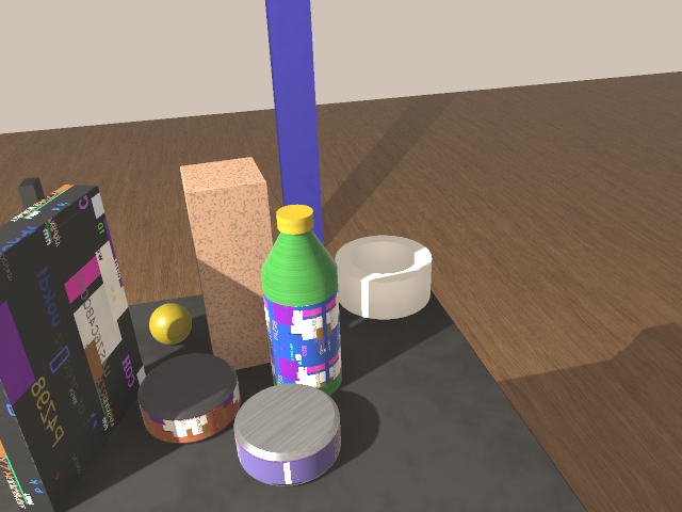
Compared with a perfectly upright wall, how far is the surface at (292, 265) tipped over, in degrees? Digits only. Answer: 30
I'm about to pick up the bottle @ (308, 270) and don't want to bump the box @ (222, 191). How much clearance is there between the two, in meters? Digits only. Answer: 0.005
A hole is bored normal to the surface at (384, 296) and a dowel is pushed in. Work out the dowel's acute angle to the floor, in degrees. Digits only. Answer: 0
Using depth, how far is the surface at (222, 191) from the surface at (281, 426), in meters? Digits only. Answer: 0.196
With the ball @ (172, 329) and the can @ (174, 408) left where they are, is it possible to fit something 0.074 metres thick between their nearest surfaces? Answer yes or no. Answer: no
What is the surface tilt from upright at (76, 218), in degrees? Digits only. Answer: 0
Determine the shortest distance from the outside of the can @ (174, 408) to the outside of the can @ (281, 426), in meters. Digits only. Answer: 0.016
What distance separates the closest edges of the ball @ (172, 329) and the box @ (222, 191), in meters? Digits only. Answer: 0.016
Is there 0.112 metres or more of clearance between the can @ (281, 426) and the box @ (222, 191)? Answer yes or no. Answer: no
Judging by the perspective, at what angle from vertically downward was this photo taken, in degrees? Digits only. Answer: 61
